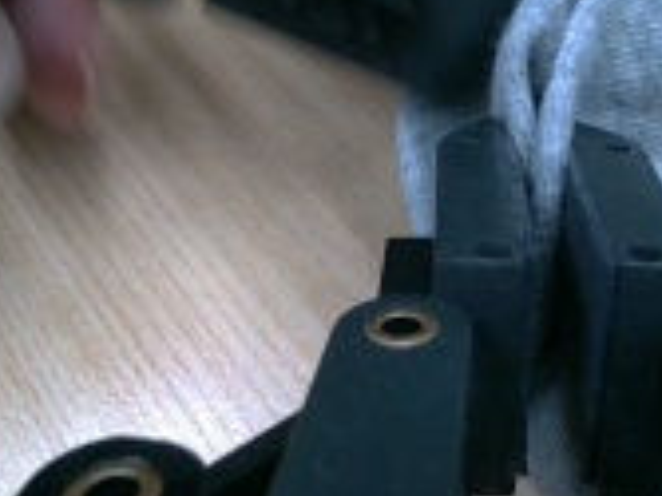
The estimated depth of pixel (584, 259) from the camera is 8.0 centimeters.
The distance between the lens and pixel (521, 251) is 7.5 centimeters.
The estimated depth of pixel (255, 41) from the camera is 15.3 centimeters.
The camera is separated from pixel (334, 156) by 13.8 centimeters.
